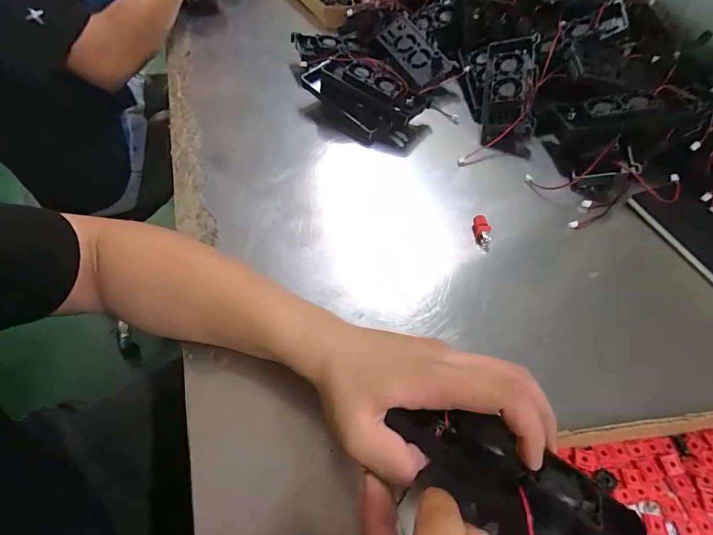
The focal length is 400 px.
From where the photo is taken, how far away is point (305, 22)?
78.7 cm

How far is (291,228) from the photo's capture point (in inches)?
17.41

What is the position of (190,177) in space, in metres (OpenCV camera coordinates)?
(-0.204, -0.111, 0.494)

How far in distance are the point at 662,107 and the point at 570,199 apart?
0.158 metres

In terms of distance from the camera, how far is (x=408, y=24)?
2.086 feet

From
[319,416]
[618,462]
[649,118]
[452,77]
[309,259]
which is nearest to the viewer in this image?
[618,462]

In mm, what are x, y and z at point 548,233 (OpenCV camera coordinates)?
(224, -39, 467)

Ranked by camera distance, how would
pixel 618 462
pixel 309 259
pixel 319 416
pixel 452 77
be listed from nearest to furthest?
pixel 618 462
pixel 319 416
pixel 309 259
pixel 452 77

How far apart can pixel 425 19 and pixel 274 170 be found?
38.5 cm

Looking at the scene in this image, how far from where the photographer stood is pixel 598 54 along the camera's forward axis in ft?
1.714

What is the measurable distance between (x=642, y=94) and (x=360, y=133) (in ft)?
1.165

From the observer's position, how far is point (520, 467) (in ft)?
0.740

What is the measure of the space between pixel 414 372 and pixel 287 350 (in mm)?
92

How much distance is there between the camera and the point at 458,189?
493 millimetres

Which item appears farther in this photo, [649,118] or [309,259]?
[649,118]

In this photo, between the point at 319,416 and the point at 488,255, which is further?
the point at 488,255

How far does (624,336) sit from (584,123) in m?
0.268

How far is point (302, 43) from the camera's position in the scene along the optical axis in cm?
64.1

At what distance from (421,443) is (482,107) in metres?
0.476

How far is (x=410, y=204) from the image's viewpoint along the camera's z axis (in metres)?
0.485

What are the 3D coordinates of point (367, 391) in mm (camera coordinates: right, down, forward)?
(7, 75, 242)

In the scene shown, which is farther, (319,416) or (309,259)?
(309,259)

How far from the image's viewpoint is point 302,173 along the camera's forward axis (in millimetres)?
500
